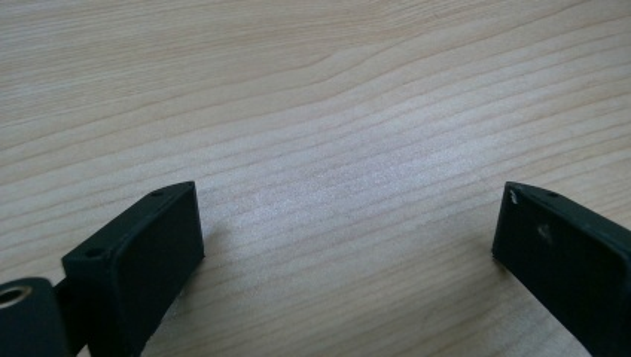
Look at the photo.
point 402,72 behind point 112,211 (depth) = 27 mm
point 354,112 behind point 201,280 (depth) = 27 mm
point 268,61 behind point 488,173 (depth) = 23 mm
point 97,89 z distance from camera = 125 mm
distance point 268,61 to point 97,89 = 68 mm
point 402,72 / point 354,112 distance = 29 mm
